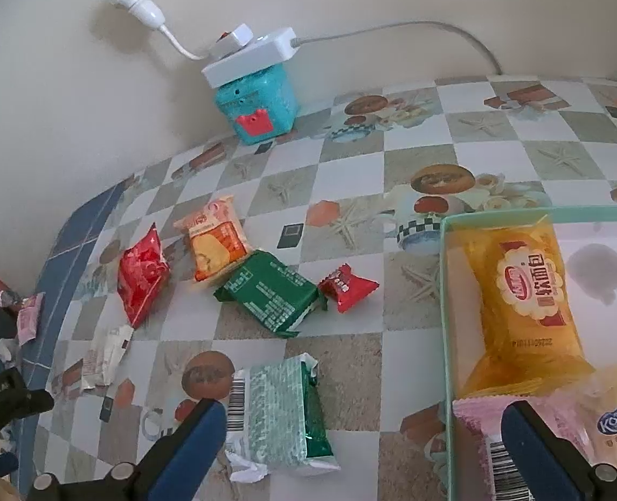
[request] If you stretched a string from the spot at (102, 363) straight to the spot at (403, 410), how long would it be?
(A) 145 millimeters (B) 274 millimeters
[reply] (B)
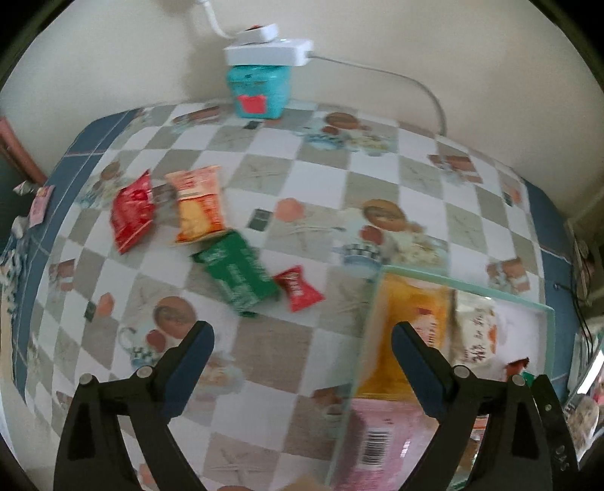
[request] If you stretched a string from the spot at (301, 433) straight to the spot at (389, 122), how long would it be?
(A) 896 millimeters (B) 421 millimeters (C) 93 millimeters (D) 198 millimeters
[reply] (B)
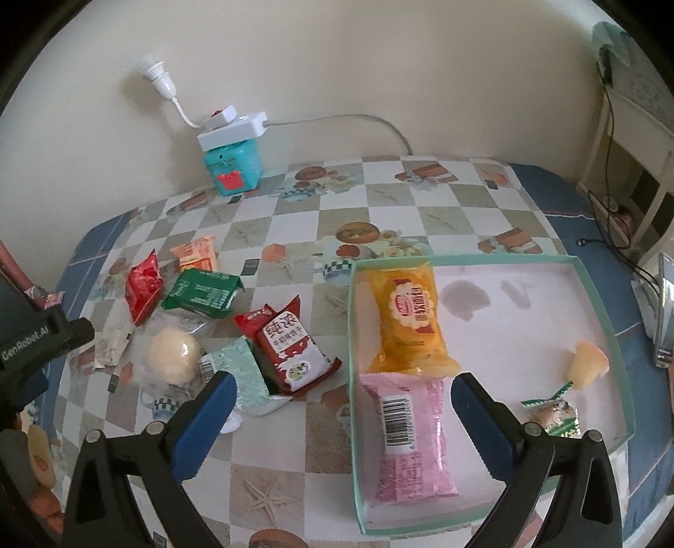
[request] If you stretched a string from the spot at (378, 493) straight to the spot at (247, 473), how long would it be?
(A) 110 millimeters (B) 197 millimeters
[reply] (A)
